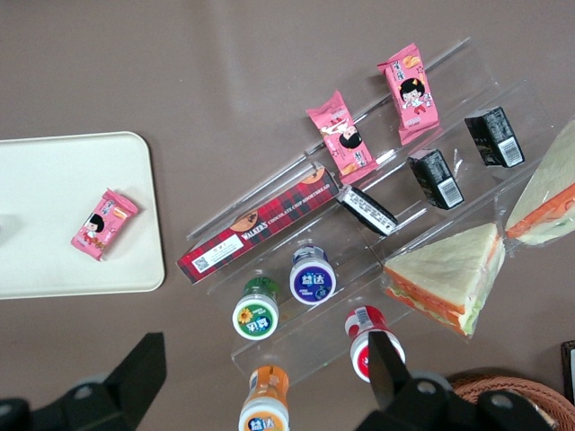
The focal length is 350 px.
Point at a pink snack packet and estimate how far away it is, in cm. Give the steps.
Pixel: (404, 71)
Edge pixels: (396, 54), (421, 134)
Size in pixels = sqrt((421 - 396)^2 + (134 - 54)^2) = 84 px
Real size: about 11.4 cm
Distance from the camera = focal length * real size / size in pixels = 350 * 11.4 / 84 = 47.5 cm
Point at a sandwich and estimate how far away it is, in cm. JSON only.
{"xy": [444, 278], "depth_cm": 35.1}
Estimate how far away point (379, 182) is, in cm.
55.4
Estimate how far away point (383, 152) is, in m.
0.546
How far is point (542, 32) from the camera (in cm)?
51.4
